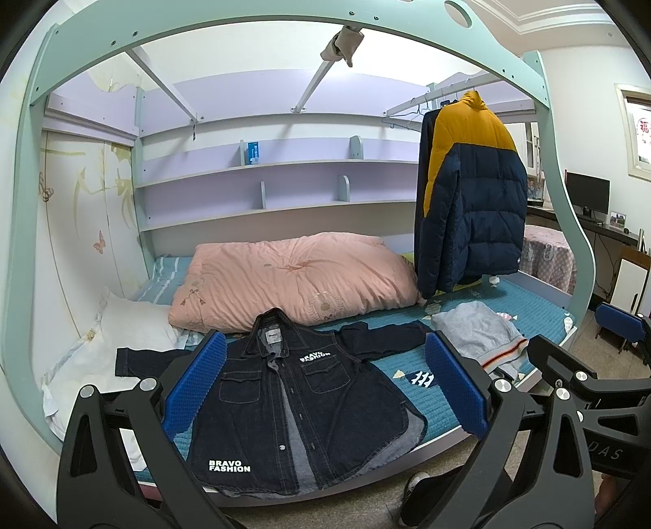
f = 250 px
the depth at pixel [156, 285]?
I'd say 1021 mm.

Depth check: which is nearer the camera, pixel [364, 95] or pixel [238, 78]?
Should be pixel [238, 78].

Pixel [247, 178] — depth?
Approximately 1255 mm.

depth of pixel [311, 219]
It's roughly 1424 mm from the lens.

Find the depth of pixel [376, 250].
1043 mm.

